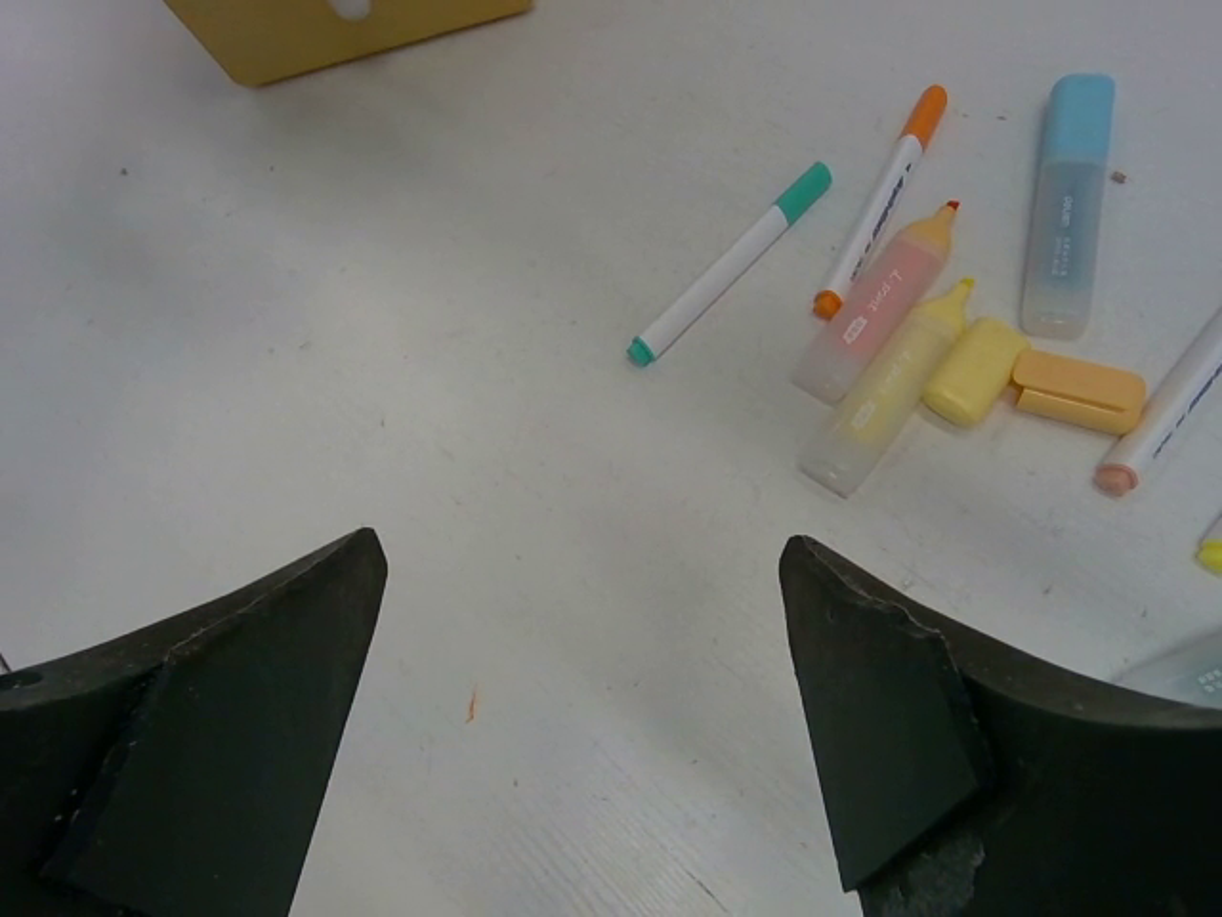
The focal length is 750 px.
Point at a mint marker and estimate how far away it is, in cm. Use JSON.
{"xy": [808, 190], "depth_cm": 33.1}
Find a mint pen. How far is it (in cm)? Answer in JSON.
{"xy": [1062, 243], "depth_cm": 28.9}
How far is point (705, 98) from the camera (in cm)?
37.0
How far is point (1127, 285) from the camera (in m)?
0.293
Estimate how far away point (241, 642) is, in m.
0.095
